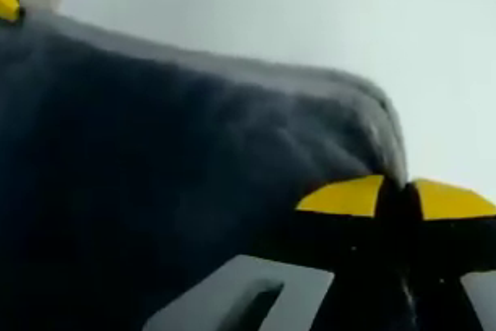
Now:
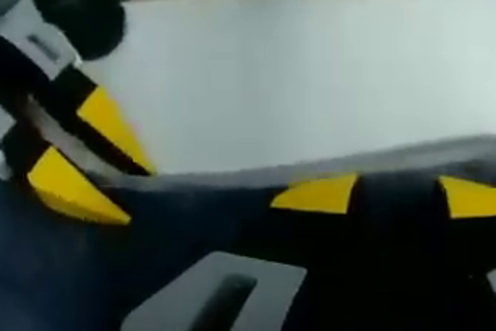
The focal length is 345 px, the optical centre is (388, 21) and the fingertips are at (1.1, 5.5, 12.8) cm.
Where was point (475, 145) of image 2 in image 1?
[335, 82]
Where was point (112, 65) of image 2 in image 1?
out of view
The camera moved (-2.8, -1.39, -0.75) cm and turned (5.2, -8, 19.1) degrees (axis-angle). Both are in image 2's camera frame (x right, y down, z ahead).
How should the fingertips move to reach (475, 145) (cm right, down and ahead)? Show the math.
In image 1: (335, 82)
Lens distortion: too large to triangulate
Depth ~ 15.0 cm
Right of the camera ~ 4.1 cm
Down from the camera ~ 5.8 cm
Offset = (right, down, depth) - fingertips = (4.1, 5.8, 15.0) - (1.1, 5.5, 12.8) = (3.0, 0.3, 2.2) cm
Would closing now pinch that exact spot? no
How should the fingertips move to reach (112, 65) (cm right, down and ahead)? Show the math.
In image 1: out of view, so can't triangulate
Depth ~ 18.4 cm
Right of the camera ~ -19.5 cm
Down from the camera ~ 3.1 cm
Offset = (right, down, depth) - fingertips = (-19.5, 3.1, 18.4) - (1.1, 5.5, 12.8) = (-20.6, -2.4, 5.6) cm
Would closing now pinch that exact spot? no
